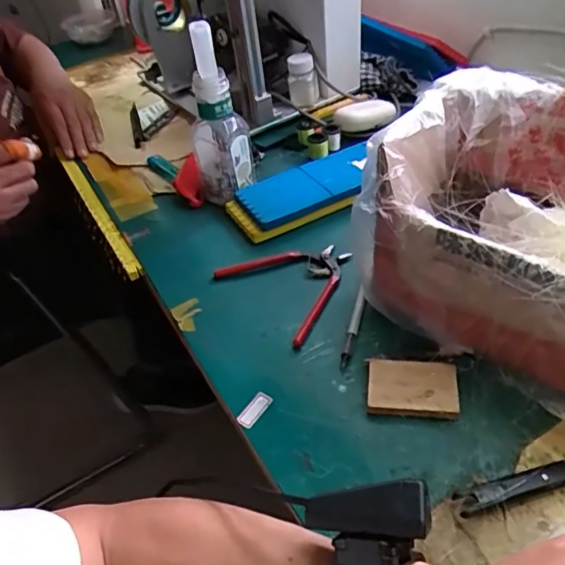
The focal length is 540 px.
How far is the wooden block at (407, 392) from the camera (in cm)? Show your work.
Opposite edges: (367, 386), (458, 391)
Actual size across the view: about 7.6 cm
Size in pixels = sqrt((458 - 367)^2 + (391 - 386)^2) = 91 px
Depth = focal length * actual size / size in pixels = 540 * 7.6 / 91 = 45.1 cm
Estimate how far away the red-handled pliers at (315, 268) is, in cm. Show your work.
Opposite edges: (214, 270), (301, 347)
Actual size across the view: about 12.1 cm
Size in pixels = sqrt((301 - 214)^2 + (347 - 270)^2) = 116 px
Depth = focal length * actual size / size in pixels = 540 * 12.1 / 116 = 56.3 cm
